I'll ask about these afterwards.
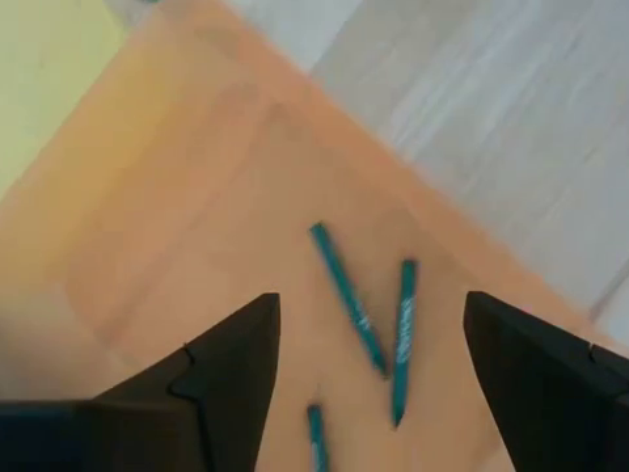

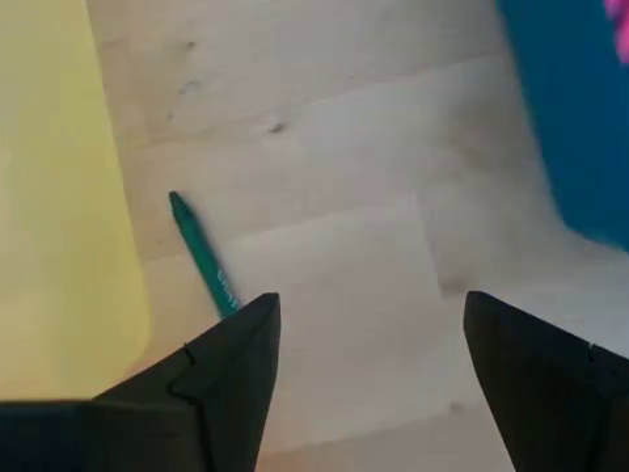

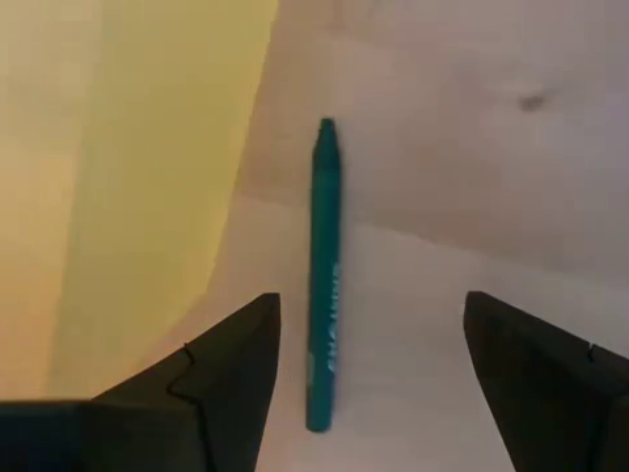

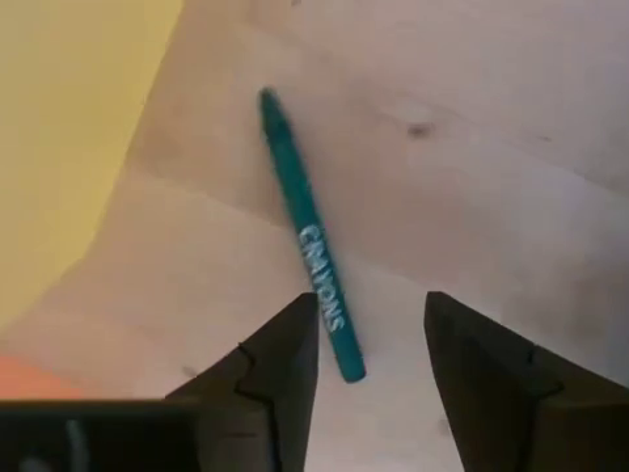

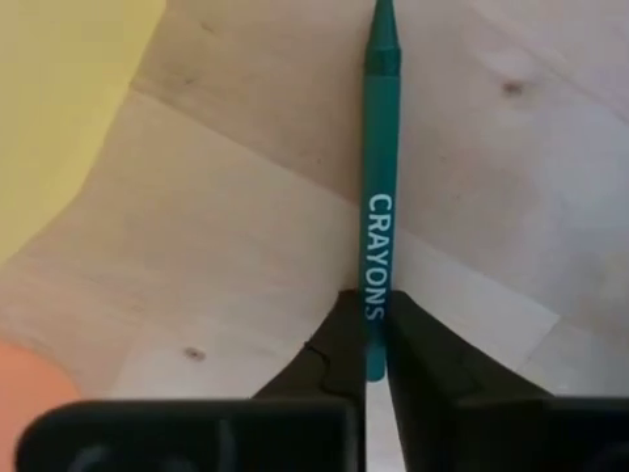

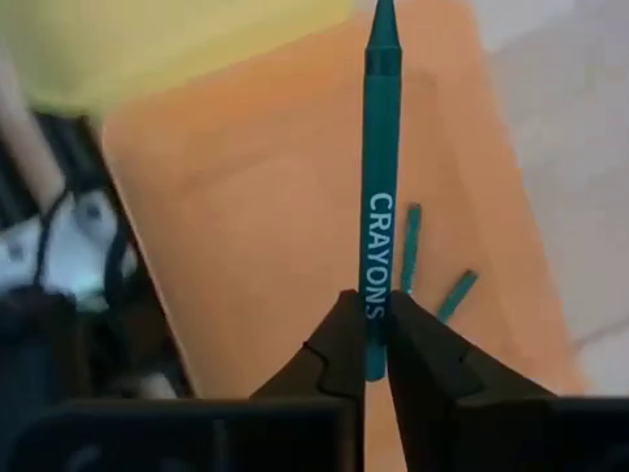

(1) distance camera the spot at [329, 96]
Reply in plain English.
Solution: Looking through the camera, the spot at [329, 96] is about 10.3 inches away.
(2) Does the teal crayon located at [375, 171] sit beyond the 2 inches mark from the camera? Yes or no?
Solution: Yes
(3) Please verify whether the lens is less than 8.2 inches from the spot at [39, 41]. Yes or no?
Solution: No
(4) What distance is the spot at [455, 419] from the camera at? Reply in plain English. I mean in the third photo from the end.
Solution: Looking through the camera, the spot at [455, 419] is about 3.4 inches away.
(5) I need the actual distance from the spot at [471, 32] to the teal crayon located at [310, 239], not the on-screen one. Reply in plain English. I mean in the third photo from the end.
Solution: The teal crayon located at [310, 239] lies at a distance from the spot at [471, 32] of about 2.7 inches.
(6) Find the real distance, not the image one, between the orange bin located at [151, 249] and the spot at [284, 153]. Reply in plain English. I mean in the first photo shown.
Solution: The Euclidean distance from the orange bin located at [151, 249] to the spot at [284, 153] measures 3.6 inches.
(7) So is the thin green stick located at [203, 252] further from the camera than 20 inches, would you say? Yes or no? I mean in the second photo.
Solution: No
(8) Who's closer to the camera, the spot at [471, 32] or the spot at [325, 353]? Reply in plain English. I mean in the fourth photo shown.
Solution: Comparing the spot at [471, 32] and the spot at [325, 353], the smaller distance from the camera belongs to the spot at [471, 32].
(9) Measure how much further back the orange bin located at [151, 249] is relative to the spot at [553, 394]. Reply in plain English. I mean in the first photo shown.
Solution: From the viewpoint, the orange bin located at [151, 249] is farther than the spot at [553, 394] by approximately 6.6 inches.
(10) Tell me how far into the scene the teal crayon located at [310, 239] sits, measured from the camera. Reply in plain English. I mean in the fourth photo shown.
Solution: The distance from the camera to the teal crayon located at [310, 239] is 4.8 inches.
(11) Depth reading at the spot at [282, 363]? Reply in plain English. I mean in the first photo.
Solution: Measured from the camera, the spot at [282, 363] is 9.0 inches away.
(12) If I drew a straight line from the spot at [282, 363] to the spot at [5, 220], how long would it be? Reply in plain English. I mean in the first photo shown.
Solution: The straight-line distance between the spot at [282, 363] and the spot at [5, 220] is 6.9 inches.
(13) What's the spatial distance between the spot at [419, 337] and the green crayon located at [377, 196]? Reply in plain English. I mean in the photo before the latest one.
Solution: The direct distance between the spot at [419, 337] and the green crayon located at [377, 196] works out to 1.1 inches.
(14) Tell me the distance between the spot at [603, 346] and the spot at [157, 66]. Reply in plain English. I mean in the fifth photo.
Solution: The 3D distance between the spot at [603, 346] and the spot at [157, 66] comes to 4.7 inches.
